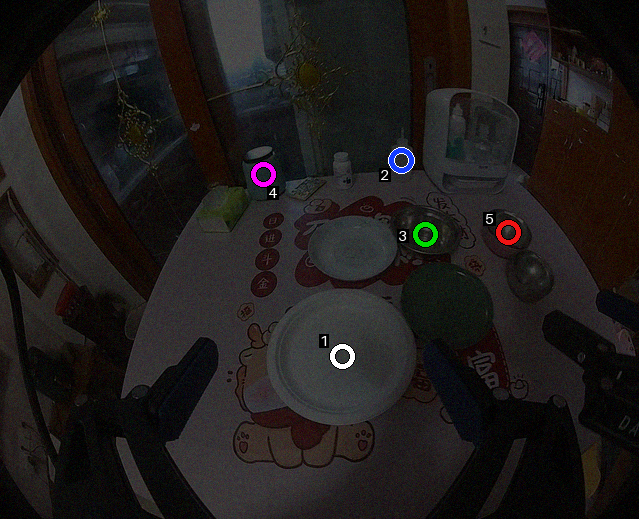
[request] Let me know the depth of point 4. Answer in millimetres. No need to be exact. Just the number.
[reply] 622
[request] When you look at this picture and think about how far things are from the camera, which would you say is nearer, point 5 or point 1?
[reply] point 1
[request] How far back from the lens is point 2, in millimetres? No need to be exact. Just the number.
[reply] 612
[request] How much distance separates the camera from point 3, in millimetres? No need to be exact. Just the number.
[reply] 500
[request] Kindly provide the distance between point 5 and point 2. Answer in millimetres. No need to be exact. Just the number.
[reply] 351
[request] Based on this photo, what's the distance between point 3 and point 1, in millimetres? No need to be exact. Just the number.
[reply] 321
